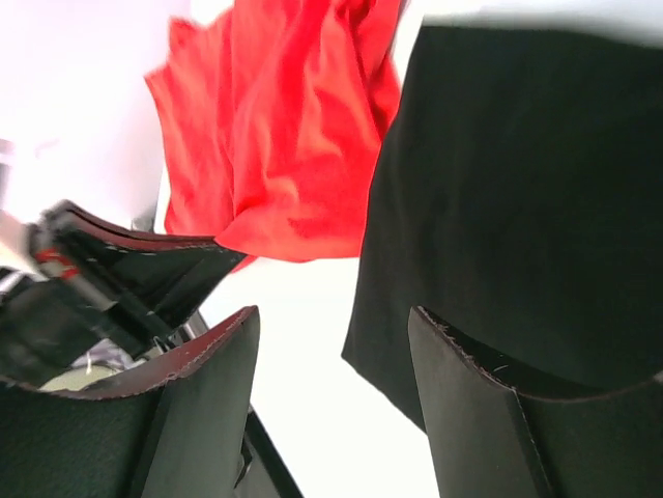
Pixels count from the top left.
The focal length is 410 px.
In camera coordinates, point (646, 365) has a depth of 6.3in.
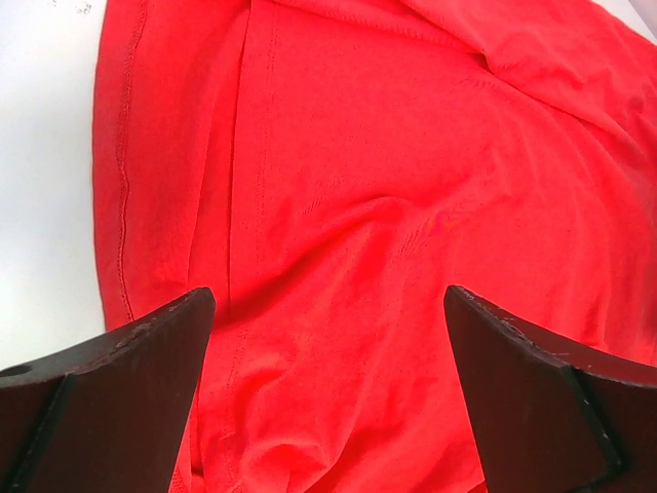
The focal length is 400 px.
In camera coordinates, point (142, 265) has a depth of 8.6in.
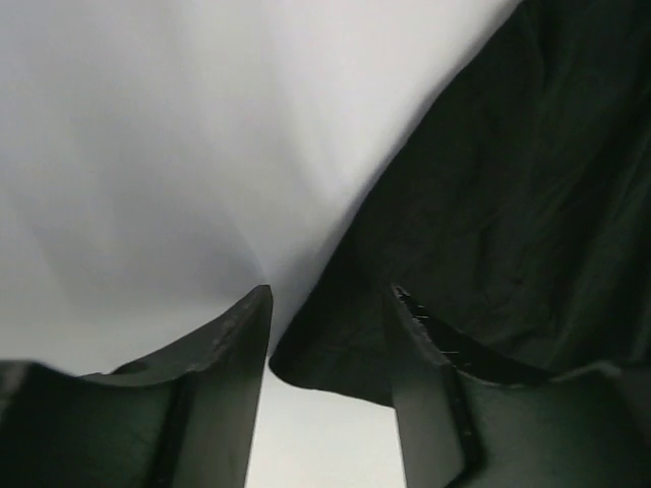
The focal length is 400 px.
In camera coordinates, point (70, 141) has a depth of 4.6in.
